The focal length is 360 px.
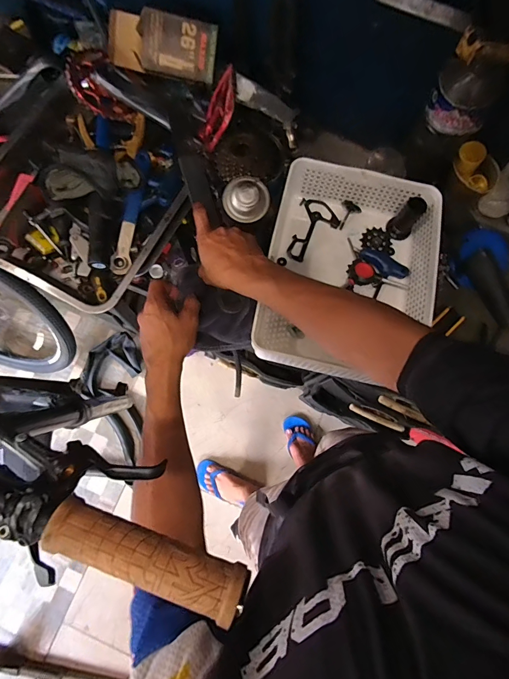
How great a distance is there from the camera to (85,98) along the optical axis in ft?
1.875

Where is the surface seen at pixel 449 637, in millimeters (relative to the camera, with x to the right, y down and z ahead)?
(96, 146, 178)

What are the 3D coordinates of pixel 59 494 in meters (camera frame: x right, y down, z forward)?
(-0.137, 0.109, 0.255)

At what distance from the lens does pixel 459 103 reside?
1.533ft

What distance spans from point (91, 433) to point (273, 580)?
128.3 cm

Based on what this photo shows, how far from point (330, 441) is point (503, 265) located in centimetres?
45.9

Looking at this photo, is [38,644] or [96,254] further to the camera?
[38,644]

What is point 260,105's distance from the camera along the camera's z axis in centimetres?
62.2

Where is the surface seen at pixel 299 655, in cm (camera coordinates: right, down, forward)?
(2.8, 19.7, 22.7)

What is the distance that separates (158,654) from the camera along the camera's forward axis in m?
0.280

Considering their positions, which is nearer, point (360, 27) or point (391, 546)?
point (391, 546)

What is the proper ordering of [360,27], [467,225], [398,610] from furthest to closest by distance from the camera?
[467,225] → [360,27] → [398,610]

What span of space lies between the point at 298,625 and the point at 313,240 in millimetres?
536

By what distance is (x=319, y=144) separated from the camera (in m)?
0.690

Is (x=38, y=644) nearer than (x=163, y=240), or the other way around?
(x=163, y=240)

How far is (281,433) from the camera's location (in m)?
1.426

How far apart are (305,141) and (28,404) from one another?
0.699m

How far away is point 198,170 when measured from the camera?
588 millimetres

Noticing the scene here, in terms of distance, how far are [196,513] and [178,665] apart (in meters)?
0.155

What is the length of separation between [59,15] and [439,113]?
2.163 ft

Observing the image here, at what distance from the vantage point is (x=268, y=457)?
1424mm

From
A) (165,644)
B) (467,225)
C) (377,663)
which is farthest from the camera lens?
(467,225)

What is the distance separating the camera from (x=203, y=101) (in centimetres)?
63.7
